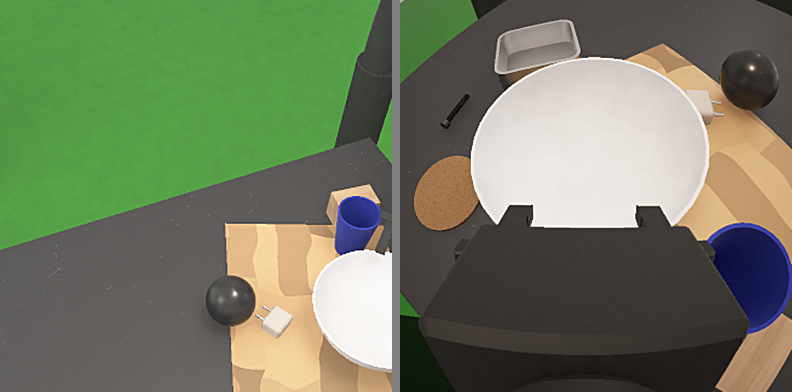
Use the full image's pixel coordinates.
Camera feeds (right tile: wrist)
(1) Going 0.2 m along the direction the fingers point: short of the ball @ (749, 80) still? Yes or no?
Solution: no
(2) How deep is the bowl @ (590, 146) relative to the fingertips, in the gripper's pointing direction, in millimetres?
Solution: 129 mm
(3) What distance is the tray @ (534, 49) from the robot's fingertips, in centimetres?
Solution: 31 cm
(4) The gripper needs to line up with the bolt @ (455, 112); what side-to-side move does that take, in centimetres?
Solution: left 17 cm
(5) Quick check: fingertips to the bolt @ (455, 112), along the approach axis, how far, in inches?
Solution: 7 in
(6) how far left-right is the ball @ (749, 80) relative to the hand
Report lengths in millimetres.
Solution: right 175 mm
